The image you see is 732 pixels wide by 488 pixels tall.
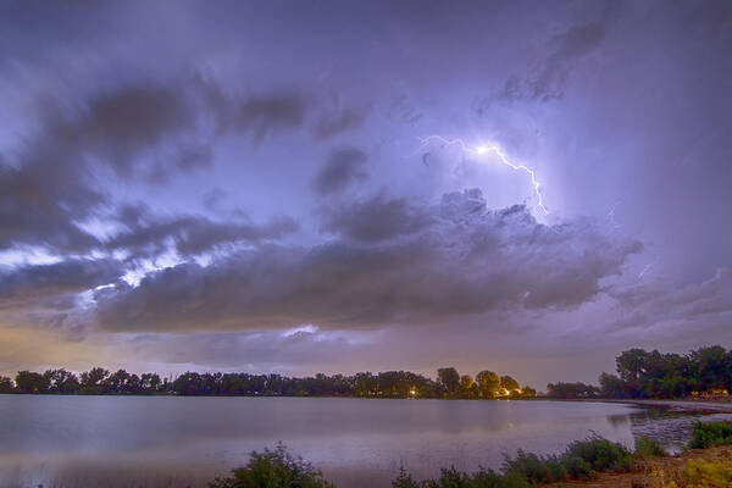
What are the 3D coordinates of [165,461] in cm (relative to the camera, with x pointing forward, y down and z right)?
(3297, 1611, -1484)

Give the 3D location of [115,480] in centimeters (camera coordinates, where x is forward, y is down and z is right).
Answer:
(2653, 1405, -1492)

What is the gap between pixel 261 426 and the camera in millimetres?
69750

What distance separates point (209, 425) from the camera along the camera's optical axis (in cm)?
6919

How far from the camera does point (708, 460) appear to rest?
19281 mm

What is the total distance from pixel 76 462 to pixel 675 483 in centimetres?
3688

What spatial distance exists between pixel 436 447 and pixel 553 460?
796 inches

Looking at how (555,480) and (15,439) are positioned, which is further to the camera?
(15,439)

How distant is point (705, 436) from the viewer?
3023cm

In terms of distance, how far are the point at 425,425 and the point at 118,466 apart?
5255cm

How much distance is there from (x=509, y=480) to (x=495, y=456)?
1883 centimetres

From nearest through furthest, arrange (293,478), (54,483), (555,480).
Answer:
(293,478) → (555,480) → (54,483)

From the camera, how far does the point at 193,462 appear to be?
3238 centimetres

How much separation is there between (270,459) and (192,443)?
108 ft

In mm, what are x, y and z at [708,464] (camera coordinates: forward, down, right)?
(15094, 7456, 11587)

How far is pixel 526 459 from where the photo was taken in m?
22.4

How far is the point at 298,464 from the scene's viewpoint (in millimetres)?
19547

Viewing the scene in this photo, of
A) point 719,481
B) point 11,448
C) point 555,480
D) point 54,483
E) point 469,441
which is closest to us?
point 719,481

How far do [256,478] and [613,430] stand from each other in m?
53.9

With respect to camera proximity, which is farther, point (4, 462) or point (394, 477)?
point (4, 462)

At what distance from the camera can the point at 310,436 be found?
2140 inches

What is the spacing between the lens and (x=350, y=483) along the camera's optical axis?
1011 inches

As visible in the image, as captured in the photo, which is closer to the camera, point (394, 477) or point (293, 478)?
point (293, 478)
